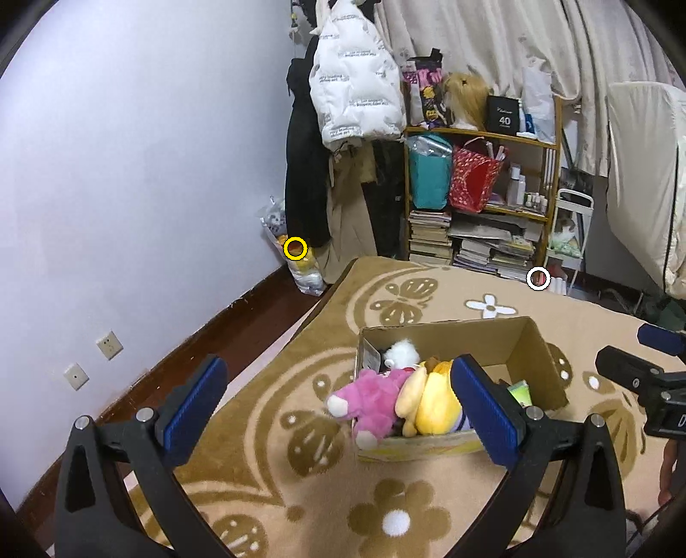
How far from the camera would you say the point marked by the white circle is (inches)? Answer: 39.3 inches from the camera.
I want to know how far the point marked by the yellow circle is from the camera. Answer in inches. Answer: Around 47.2 inches.
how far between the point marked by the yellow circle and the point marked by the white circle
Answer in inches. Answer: ~46.3 inches
